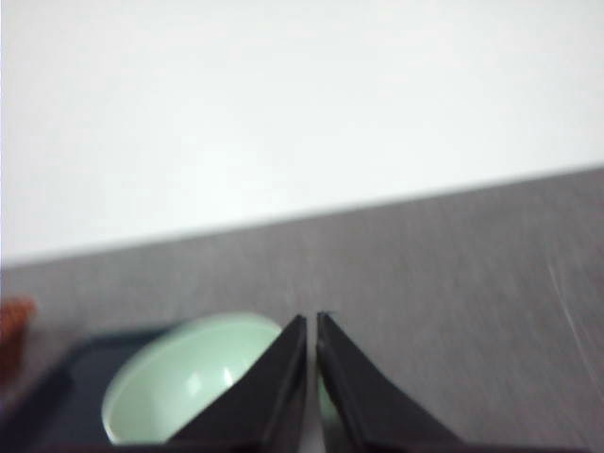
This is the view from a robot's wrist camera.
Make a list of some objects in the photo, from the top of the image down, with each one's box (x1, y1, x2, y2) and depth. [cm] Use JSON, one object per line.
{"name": "orange brown object", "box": [0, 296, 36, 385], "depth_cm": 45.8}
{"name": "light green bowl", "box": [102, 313, 281, 444], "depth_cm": 36.6}
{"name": "black tray", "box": [0, 326, 174, 453], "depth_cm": 39.3}

